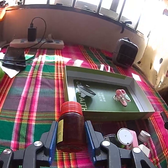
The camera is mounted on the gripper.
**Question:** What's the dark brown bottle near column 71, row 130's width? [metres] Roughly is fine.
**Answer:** Somewhere near 0.03 meters.

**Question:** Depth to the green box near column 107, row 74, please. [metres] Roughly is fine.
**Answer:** Looks like 0.30 meters.

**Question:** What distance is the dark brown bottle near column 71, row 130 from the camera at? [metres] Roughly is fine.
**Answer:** Around 0.10 meters.

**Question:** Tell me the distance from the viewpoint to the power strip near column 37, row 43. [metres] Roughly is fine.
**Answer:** Somewhere near 0.40 meters.

